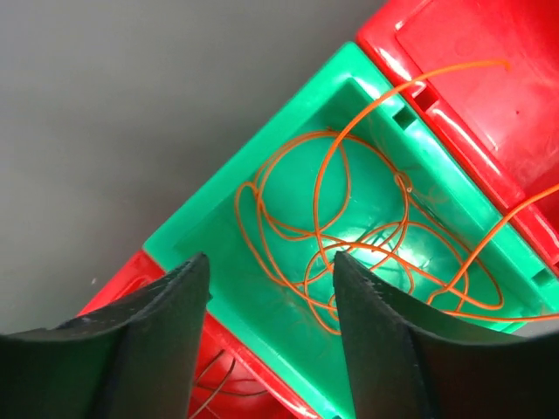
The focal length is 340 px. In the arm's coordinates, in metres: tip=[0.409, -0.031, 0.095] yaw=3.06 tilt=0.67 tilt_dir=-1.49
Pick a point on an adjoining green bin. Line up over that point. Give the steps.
Adjoining green bin: at (268, 318)
Spot straight below the gripper: (286, 221)
Gap right in the image: about -0.003 m
Gap up in the image: about -0.036 m
Image right, in the arm's axes = (cos(yaw), sin(yaw)) = (cos(3.06), sin(3.06)) = (-0.997, 0.082)
Image up, in the arm's axes = (-sin(yaw), cos(yaw)) = (-0.082, -0.997)
Move = gap right * image right + gap up * image up = -0.003 * (-0.997, 0.082) + (-0.036) * (-0.082, -0.997) = (0.006, 0.036) m
Target = tip + move = (0.409, -0.031) + (0.006, 0.036) = (0.415, 0.005) m
Distance to move = sqrt(0.006^2 + 0.036^2) = 0.036 m
Already lined up (within 0.02 m)? 0.036 >= 0.02, so no
